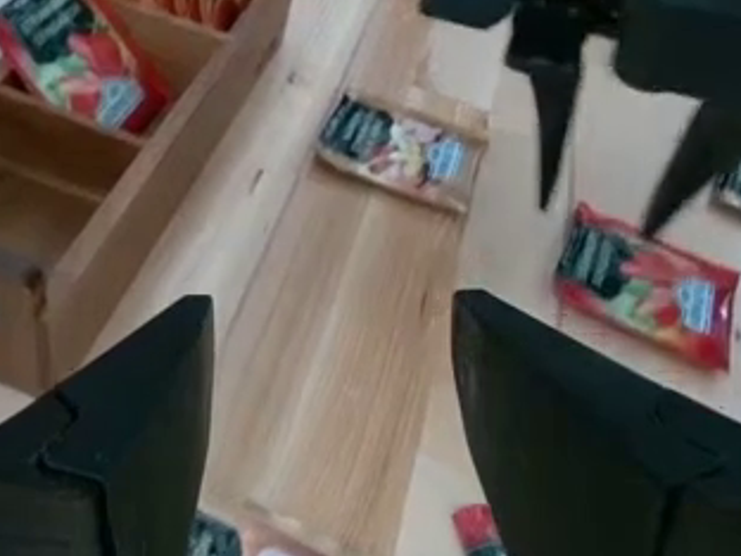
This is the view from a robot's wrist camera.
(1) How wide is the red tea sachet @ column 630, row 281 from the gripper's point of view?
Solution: 3.0 inches wide.
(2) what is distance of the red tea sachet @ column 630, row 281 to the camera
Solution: Roughly 13.1 inches from the viewpoint.
